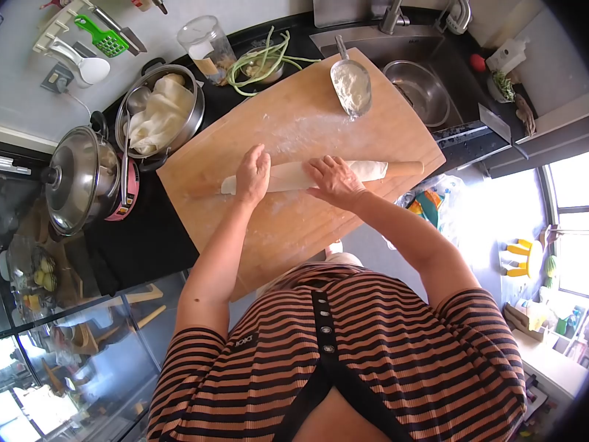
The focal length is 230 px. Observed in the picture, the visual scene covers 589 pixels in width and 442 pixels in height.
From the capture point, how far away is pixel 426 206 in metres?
0.535

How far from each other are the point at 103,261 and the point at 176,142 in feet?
1.466

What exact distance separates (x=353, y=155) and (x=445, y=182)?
0.284 meters

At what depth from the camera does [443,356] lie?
14.6cm

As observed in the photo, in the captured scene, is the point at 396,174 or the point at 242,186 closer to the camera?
the point at 242,186

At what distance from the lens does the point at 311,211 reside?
0.491m

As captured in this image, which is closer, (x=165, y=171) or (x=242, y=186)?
(x=242, y=186)

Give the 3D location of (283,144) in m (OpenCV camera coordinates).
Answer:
(-0.023, -0.172, 0.494)

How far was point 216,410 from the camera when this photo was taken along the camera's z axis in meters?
0.133

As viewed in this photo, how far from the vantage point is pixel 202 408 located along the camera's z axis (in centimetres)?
13.4

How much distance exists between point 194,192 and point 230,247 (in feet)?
0.735

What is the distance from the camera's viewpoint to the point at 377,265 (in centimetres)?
123.1

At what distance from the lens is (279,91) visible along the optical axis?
1.630ft

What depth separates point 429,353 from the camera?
15.6 centimetres

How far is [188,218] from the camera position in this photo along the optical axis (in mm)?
505

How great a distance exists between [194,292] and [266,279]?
221 mm

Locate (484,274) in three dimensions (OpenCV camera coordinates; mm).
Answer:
(1376, 374, 1172)

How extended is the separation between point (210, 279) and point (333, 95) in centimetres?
47.1

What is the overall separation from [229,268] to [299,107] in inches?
15.45

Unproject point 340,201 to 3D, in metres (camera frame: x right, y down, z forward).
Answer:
(0.084, -0.036, 0.412)

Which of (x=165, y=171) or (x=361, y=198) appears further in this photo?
(x=165, y=171)
